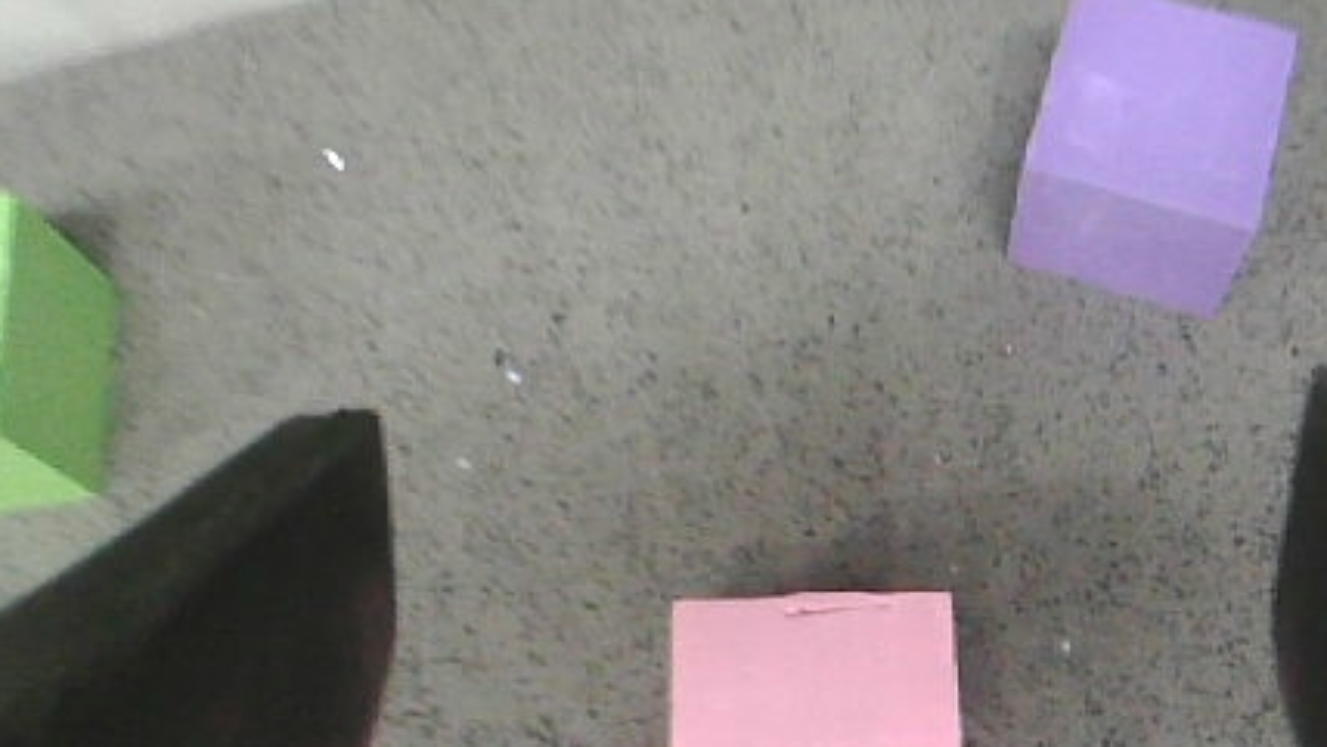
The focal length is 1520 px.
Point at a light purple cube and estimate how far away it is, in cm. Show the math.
Location: (1154, 141)
Opposite edges: (1117, 290), (1189, 4)
Apparent size = √((1189 − 1117)² + (290 − 4)²) = 295 px
Physical size ≈ 8.0 cm
Depth = focal length × physical size ÷ apparent size = 1520 × 8.0 ÷ 295 = 41.2 cm
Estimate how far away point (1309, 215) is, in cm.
43.6
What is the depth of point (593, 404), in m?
0.411
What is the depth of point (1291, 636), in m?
0.107
